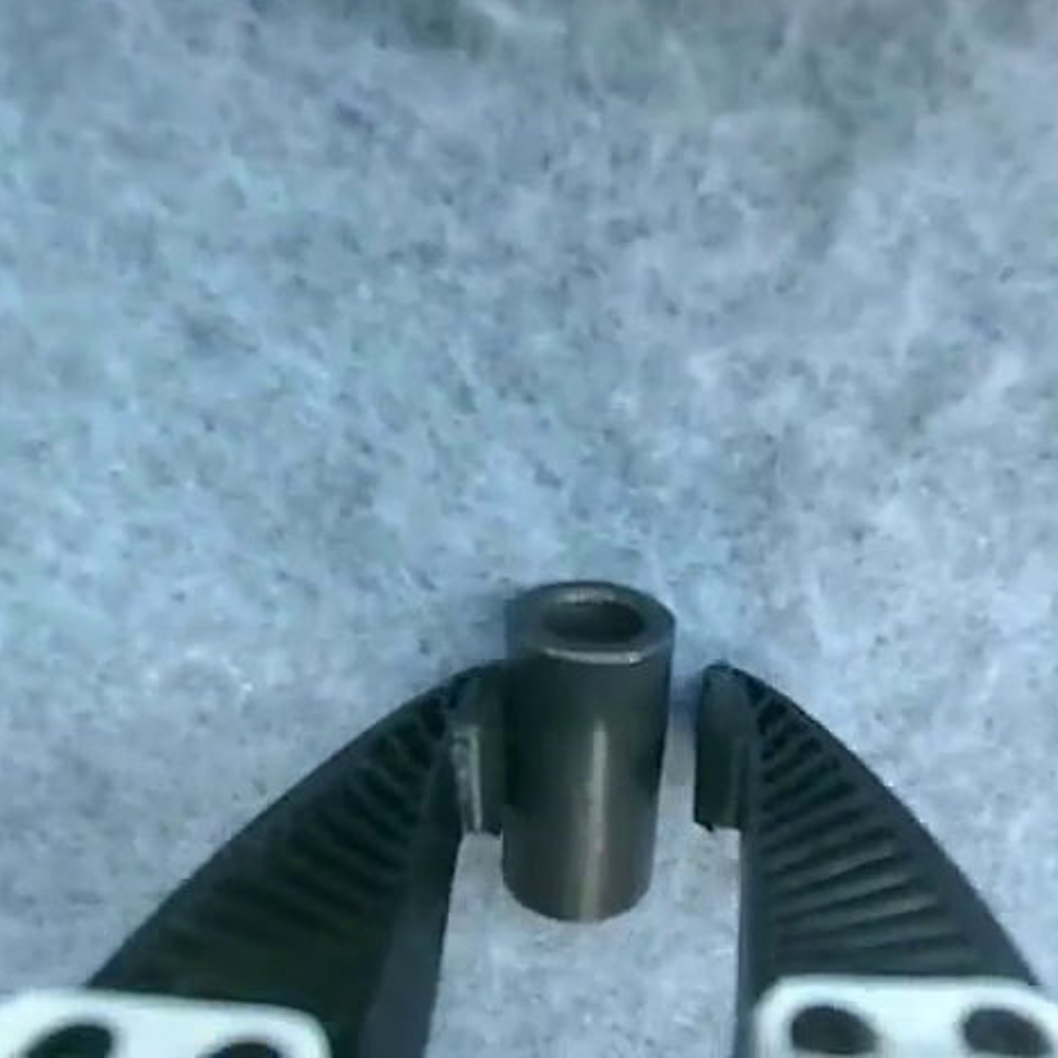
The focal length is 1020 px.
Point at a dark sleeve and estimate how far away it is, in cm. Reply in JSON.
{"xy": [587, 785], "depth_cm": 10.8}
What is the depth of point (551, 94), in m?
0.096
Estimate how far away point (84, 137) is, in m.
0.097
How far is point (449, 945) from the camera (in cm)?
13.3
